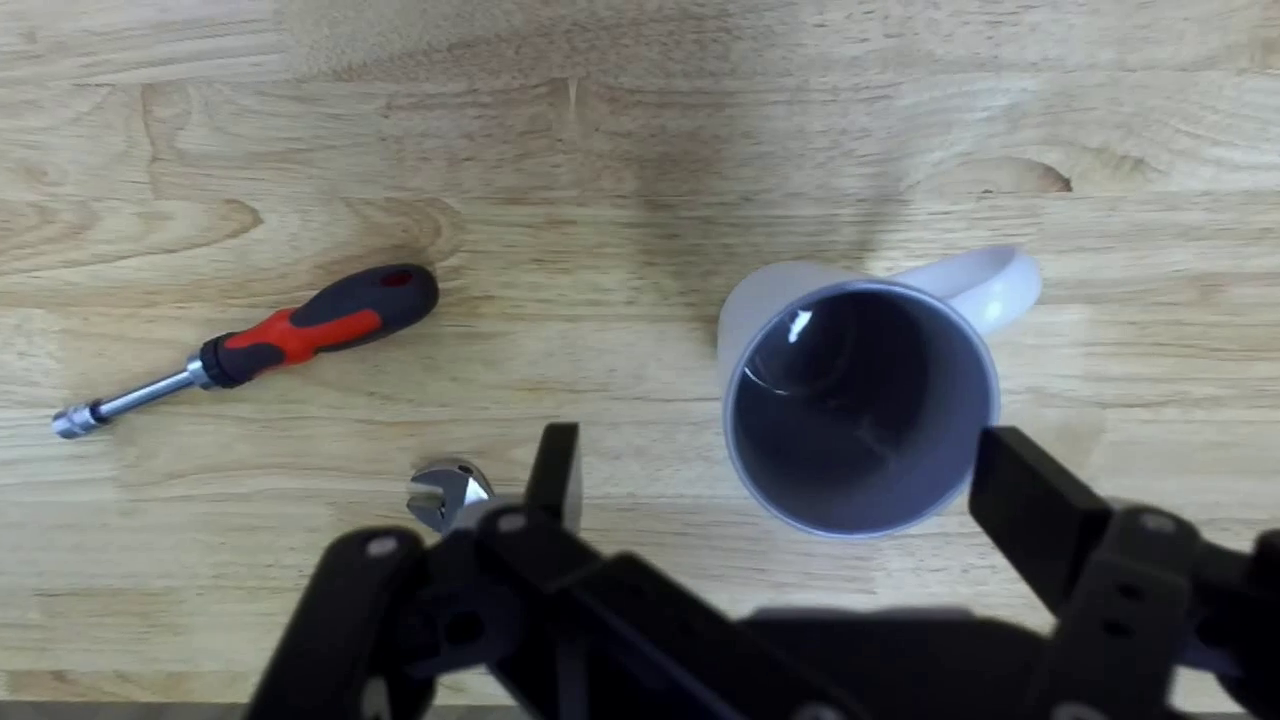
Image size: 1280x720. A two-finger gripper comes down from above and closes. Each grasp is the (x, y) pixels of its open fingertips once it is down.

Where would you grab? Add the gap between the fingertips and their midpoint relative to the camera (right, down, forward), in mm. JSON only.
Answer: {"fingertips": [[225, 308], [269, 396]], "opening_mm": 46, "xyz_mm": [-189, -5, 350]}

